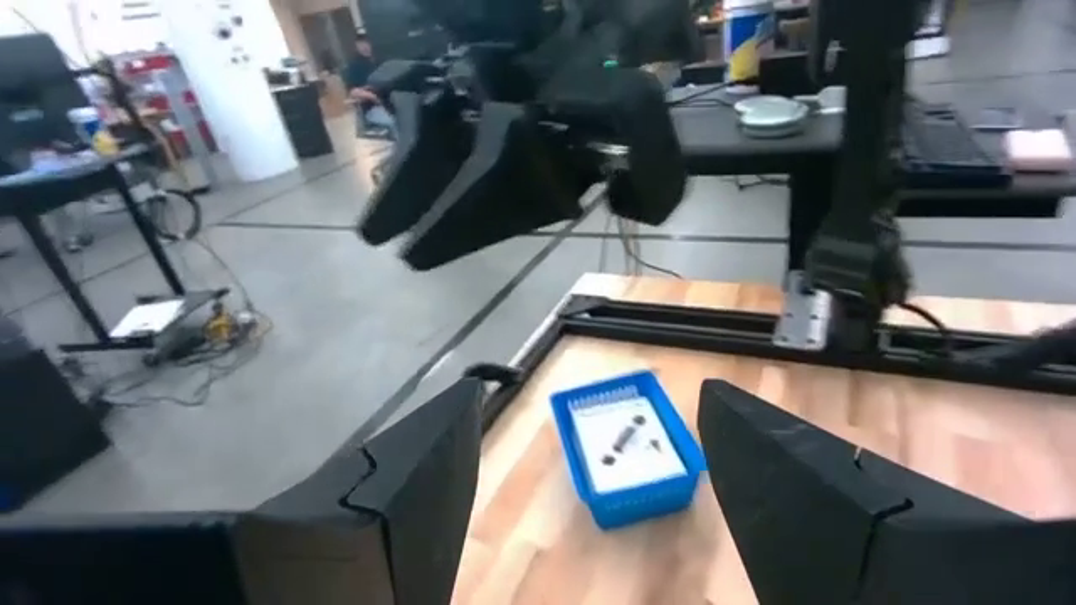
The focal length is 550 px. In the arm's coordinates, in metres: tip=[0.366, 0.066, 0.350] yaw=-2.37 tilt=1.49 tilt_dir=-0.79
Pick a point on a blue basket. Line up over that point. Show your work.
Blue basket: at (626, 446)
Where the gripper would land: below the picture
Gap right in the picture ≈ 0.034 m
Gap up in the picture ≈ 0.329 m
Picture right, in the arm's axes = (cos(yaw), sin(yaw)) = (cos(-2.37), sin(-2.37)) = (-0.717, -0.697)
Picture up, in the arm's axes = (-sin(yaw), cos(yaw)) = (0.697, -0.717)
Move = gap right × picture right + gap up × picture up = 0.034 × (-0.717, -0.697) + 0.329 × (0.697, -0.717) = (0.205, -0.260) m
New position = tip + move = (0.366, 0.066) + (0.205, -0.260) = (0.571, -0.194) m
Distance to move = √(0.205² + (-0.260)²) = 0.331 m
Lined up to begin with (within 0.02 m)? 0.331 ≥ 0.02, so no
